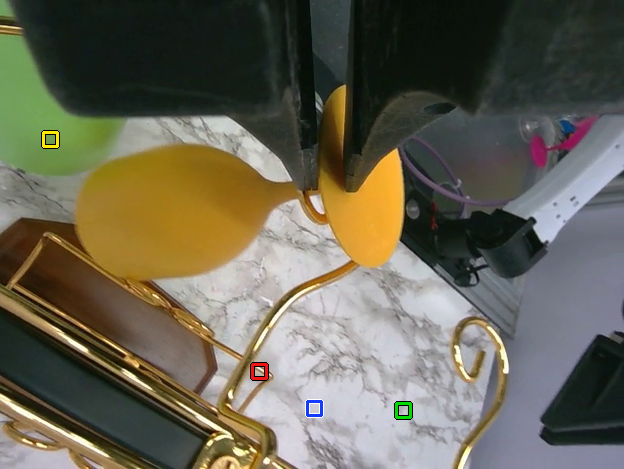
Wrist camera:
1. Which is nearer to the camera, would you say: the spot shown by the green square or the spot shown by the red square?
The spot shown by the red square.
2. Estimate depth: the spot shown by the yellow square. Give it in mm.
201 mm.
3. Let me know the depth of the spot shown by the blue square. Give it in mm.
456 mm.
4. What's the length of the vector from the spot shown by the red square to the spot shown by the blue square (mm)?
94 mm.
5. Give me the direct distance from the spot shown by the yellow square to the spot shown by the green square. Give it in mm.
536 mm.
